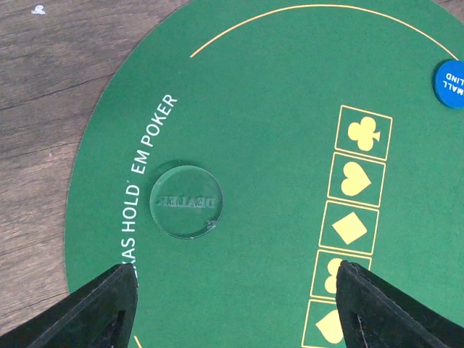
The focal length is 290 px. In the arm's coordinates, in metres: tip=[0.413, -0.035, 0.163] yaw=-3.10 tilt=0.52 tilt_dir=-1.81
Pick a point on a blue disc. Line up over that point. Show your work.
Blue disc: at (448, 81)
Spot straight below the gripper: (210, 228)
Error right in the picture ≈ 0.241 m
Error up in the picture ≈ 0.140 m
Picture right, in the arm's axes = (cos(yaw), sin(yaw)) = (cos(-3.10), sin(-3.10)) = (-0.999, -0.042)
Picture up, in the arm's axes = (-sin(yaw), cos(yaw)) = (0.042, -0.999)
Move = error right × picture right + error up × picture up = 0.241 × (-0.999, -0.042) + 0.140 × (0.042, -0.999) = (-0.235, -0.150) m
Goal = tip + move = (0.413, -0.035) + (-0.235, -0.150) = (0.178, -0.185) m
Length of the move = √((-0.235)² + (-0.150)²) = 0.279 m
Lined up before the move (within 0.02 m)? 0.279 ≥ 0.02, so no
